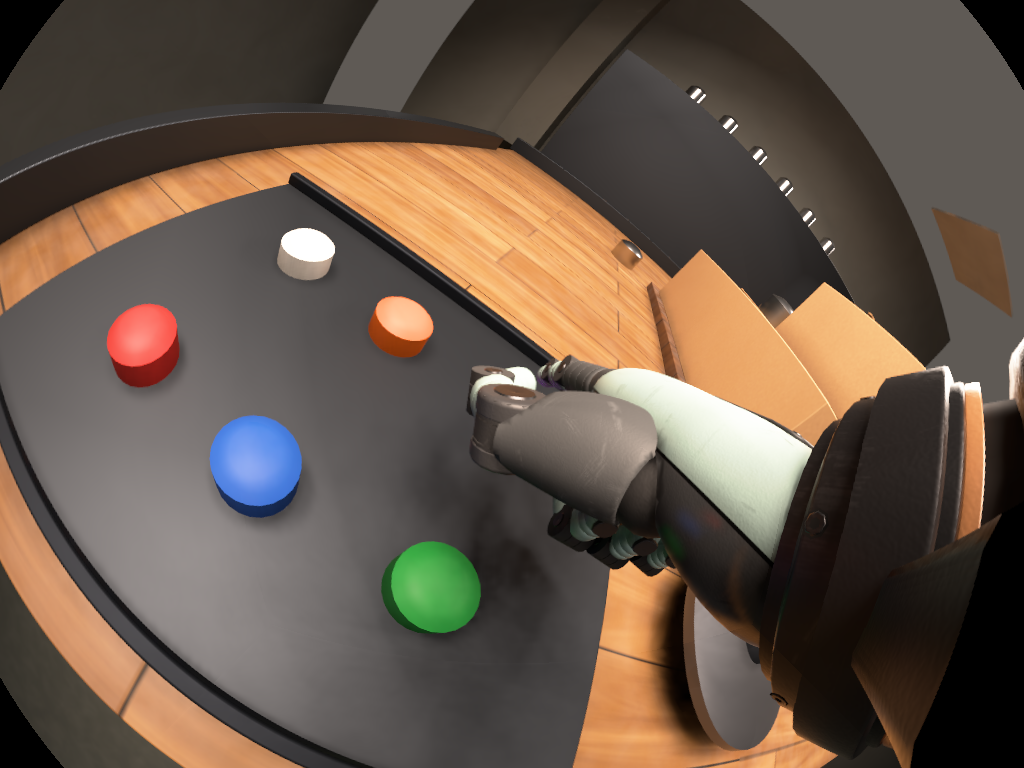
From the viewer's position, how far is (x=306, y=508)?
0.129 meters

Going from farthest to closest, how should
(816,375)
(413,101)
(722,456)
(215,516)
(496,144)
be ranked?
(413,101) → (496,144) → (816,375) → (215,516) → (722,456)

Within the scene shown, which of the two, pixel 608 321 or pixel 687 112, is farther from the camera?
pixel 687 112

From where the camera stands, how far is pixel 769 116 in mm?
1260

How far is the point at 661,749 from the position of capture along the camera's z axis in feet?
0.508

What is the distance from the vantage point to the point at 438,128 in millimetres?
719

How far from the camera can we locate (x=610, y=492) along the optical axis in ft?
0.237

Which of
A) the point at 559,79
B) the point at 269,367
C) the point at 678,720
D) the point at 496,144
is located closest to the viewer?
the point at 269,367

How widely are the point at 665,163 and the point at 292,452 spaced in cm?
188.5

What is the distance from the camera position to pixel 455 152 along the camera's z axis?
0.819 m

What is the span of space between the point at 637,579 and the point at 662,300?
2.617 feet

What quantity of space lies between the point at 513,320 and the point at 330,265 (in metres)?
0.226

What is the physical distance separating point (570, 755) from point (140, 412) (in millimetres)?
261

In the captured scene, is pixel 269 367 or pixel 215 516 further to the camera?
pixel 269 367

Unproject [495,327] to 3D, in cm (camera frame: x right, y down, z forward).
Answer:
(-1.4, -4.7, 29.0)

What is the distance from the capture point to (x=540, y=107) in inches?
58.27

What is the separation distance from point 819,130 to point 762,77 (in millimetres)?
476

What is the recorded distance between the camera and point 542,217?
2.690 ft

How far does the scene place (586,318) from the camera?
1.792 ft

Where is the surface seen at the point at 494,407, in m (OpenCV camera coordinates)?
(-0.005, 0.006, 0.093)

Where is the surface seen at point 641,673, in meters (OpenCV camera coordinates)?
(0.102, 0.227, 0.201)

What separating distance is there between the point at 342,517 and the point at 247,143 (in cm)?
49.0

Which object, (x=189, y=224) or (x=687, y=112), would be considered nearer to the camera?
(x=189, y=224)
